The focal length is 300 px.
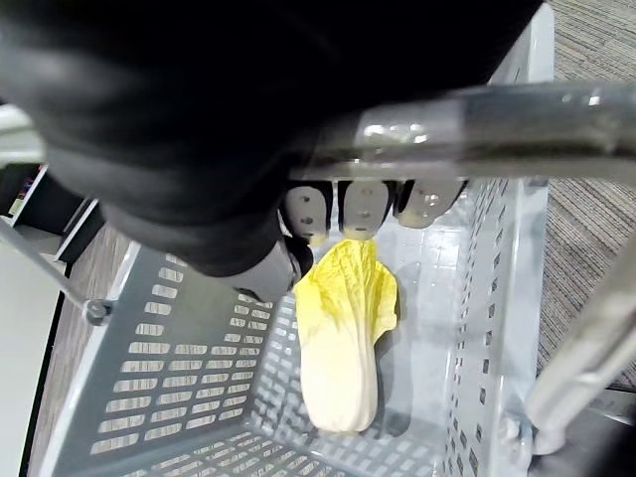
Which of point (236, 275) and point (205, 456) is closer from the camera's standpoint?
point (236, 275)

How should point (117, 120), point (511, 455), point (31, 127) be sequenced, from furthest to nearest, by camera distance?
point (511, 455)
point (31, 127)
point (117, 120)

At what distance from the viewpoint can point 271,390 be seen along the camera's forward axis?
0.35 metres

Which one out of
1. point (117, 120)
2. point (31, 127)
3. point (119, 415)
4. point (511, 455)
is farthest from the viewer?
point (119, 415)

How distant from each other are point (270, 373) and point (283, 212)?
1.008 ft

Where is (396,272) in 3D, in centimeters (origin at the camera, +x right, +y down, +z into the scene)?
(9.7, 2.6, 33.9)

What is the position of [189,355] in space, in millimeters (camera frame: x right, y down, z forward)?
(-109, 95, 272)

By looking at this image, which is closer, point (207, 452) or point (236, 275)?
point (236, 275)

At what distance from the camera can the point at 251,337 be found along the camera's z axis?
1.130ft

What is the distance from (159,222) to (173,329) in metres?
0.22

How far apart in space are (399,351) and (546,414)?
23.1cm

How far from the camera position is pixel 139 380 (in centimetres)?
23.4

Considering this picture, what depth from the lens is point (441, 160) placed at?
2.18 inches

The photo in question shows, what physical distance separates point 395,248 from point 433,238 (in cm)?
4.3

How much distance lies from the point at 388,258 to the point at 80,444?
312mm

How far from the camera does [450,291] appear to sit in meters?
0.31

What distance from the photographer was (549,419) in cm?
9.0

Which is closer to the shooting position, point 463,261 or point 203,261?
point 203,261

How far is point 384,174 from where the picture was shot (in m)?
0.06

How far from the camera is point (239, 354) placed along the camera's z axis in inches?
12.99

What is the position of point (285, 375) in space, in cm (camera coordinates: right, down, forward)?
(-2.8, 14.6, 35.0)

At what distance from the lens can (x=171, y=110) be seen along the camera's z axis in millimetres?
46

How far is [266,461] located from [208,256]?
29.5 centimetres
